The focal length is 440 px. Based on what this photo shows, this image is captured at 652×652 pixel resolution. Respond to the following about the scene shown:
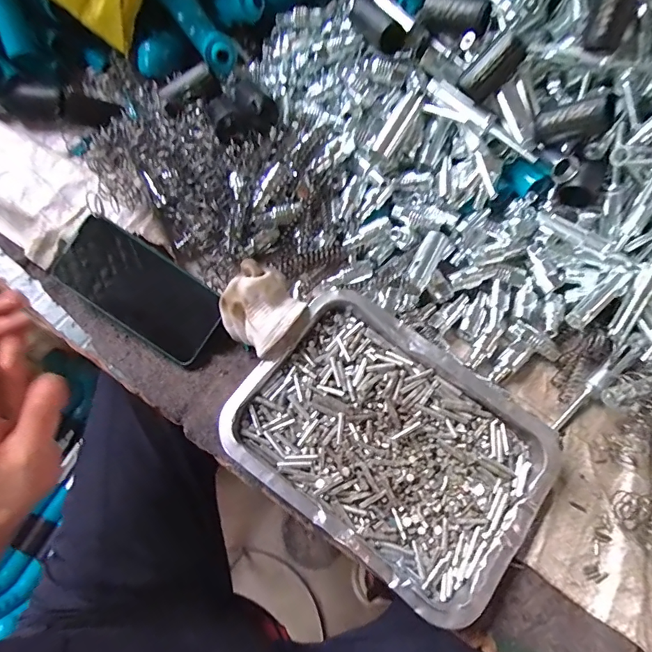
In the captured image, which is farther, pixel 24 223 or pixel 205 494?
pixel 205 494

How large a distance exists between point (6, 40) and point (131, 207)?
1.097 ft

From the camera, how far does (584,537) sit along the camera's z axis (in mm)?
374

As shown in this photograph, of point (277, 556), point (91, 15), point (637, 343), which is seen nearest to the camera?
point (637, 343)

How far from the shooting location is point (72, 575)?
0.465 meters

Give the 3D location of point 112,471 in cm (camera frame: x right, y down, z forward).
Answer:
(-24.1, 16.5, 49.1)

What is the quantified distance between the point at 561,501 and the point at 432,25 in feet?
1.568

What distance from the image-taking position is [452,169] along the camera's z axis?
462 millimetres

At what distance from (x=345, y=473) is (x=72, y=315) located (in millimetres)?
308

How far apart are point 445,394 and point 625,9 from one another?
0.382m

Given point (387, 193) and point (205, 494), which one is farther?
point (205, 494)

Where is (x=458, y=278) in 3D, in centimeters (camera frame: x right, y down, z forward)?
(13.3, -4.7, 43.8)

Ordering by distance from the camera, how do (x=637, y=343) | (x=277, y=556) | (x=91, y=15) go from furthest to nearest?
(x=277, y=556) → (x=91, y=15) → (x=637, y=343)

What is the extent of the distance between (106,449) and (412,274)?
1.268 ft

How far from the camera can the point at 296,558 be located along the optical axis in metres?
0.913

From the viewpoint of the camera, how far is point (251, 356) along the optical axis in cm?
42.9

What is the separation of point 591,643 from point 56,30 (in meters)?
0.816

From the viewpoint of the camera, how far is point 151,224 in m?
0.441

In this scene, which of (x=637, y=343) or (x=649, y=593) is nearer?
(x=649, y=593)

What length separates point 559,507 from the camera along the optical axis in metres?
0.381

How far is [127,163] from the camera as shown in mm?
421

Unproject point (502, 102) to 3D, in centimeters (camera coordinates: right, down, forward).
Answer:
(17.7, -22.4, 43.7)

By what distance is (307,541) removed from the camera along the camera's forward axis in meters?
0.914
